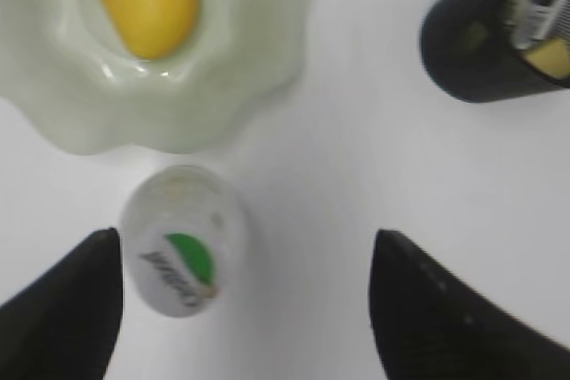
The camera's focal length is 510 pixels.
The bottle at (x=184, y=228): still ahead of the fingertips after they advance 3 inches in the direction they face?
A. Yes
B. No
Answer: B
how do i move the hand so it points straight at the pen holder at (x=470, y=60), left/right and up/down
A. 5.3 inches to the left and 0.2 inches up
B. 5.3 inches to the right and 0.2 inches up
Answer: B
How far must I translate sideways so my jaws align with the bottle at (x=184, y=228)?
Answer: 0.8 inches to the left
How far ahead of your fingertips is the pen holder, counting only the way the gripper faces?
A. 2.2 inches
B. 7.8 inches
C. 4.1 inches
Answer: B
